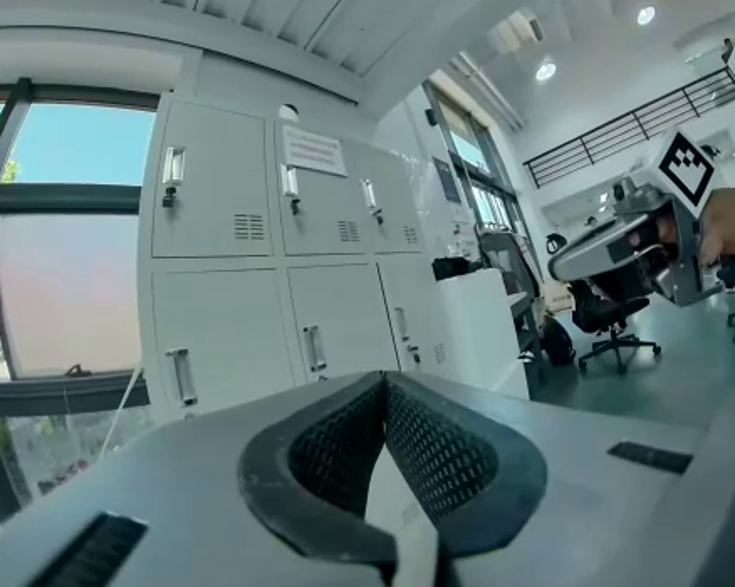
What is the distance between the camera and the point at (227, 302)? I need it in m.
About 0.520 metres.
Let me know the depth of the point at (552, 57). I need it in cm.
About 303.6 centimetres.
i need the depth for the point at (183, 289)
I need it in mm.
About 465 millimetres.
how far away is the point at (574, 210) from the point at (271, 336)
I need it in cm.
About 672.1 centimetres.
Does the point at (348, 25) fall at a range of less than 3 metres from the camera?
Yes.
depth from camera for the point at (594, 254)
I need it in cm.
About 18.5 centimetres.
